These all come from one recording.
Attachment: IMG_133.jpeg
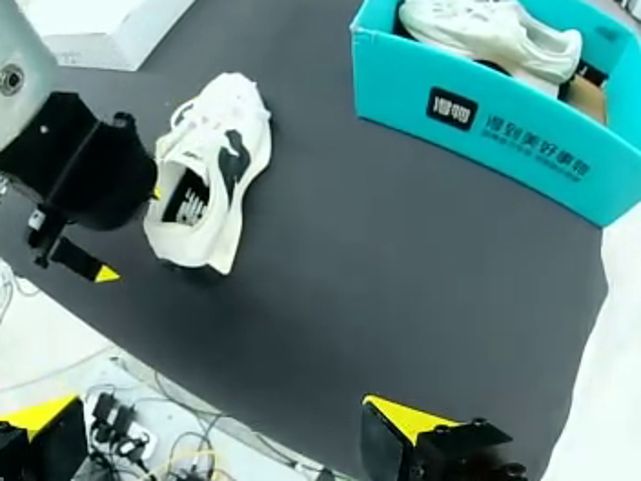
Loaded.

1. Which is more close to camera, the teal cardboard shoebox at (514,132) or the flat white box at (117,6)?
teal cardboard shoebox
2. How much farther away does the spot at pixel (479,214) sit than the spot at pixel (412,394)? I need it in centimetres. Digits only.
6.6
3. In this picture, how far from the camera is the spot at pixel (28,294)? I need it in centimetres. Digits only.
127.3
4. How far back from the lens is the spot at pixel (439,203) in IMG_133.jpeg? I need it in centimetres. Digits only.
46.7
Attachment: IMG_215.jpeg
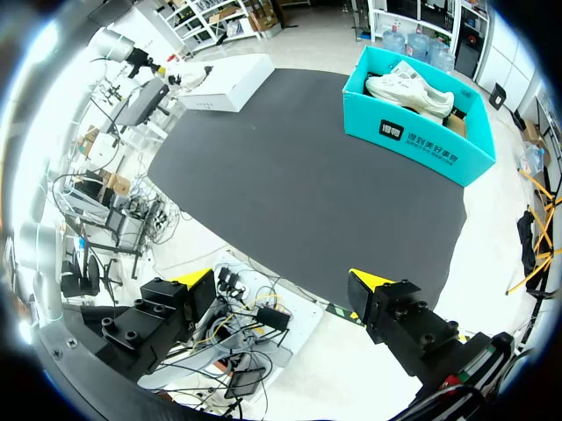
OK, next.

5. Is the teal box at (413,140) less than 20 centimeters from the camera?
Nope
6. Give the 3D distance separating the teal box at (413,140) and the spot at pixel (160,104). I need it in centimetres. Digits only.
190.1
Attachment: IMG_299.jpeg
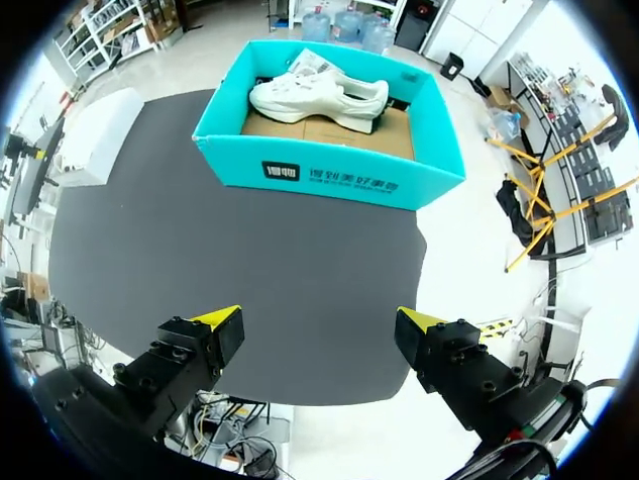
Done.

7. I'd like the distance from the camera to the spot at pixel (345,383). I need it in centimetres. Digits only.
34.0
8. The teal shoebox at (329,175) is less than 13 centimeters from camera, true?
Nope
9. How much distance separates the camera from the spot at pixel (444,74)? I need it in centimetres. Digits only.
164.1
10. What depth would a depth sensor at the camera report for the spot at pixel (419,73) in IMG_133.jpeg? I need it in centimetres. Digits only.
39.3
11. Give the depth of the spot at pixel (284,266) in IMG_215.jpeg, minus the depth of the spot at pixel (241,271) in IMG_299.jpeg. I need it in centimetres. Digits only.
6.7
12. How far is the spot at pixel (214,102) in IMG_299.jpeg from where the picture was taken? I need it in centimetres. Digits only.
25.1
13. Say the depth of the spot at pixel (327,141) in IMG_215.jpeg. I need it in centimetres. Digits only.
48.4
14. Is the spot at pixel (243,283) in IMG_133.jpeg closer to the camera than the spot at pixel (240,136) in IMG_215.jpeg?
Yep
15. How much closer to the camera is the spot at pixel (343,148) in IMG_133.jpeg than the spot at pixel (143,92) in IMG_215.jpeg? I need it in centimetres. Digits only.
86.4
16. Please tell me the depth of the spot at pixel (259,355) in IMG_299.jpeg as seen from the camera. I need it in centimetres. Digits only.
33.5
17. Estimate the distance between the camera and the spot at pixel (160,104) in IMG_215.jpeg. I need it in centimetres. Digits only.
126.7
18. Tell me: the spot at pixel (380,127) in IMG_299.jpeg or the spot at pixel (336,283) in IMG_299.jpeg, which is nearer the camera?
spot at pixel (336,283) in IMG_299.jpeg
